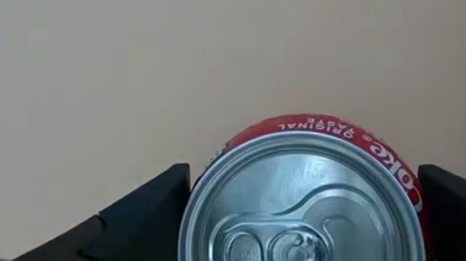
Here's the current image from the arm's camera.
Query: What is the full left/right, up/down, forward/back move of the jaws toward the can at x=305, y=250, in cm? A rough figure will do.
Result: 0 centimeters to the left, 0 centimeters down and 2 centimeters back.
